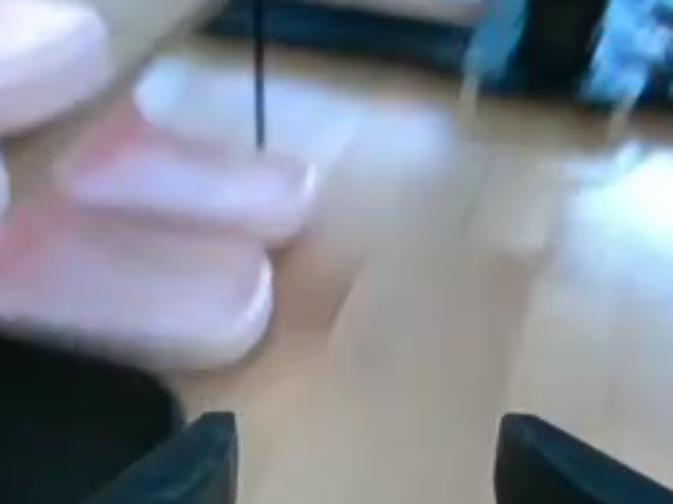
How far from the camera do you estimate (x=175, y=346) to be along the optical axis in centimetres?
40.6

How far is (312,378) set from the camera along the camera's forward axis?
418 millimetres

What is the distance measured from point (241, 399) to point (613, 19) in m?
0.430

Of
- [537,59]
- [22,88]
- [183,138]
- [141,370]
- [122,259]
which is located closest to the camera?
[22,88]

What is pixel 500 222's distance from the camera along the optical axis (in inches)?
20.56

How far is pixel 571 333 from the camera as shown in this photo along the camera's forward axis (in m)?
0.449

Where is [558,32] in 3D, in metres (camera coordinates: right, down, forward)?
(0.154, -0.152, 0.617)

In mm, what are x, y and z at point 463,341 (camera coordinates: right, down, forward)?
(64, 47, 441)

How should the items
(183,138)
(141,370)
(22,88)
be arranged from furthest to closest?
1. (183,138)
2. (141,370)
3. (22,88)

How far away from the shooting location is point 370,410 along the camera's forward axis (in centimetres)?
40.4

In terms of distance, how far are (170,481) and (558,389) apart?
1.185 ft

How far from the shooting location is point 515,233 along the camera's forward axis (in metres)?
0.513

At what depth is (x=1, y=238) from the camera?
0.437 meters

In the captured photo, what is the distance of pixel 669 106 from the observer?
633 millimetres

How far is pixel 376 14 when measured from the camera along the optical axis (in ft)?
2.359

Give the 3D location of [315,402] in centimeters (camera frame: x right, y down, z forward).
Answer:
(-1.1, 7.2, 40.5)

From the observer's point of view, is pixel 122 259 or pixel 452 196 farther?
pixel 452 196

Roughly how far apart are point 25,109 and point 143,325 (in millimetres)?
149

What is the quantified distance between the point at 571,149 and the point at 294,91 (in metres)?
0.203

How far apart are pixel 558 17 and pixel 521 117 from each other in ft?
0.237

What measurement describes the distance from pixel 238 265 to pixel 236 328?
0.050m

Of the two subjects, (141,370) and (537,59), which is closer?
(141,370)

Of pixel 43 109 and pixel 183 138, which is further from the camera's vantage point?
pixel 183 138
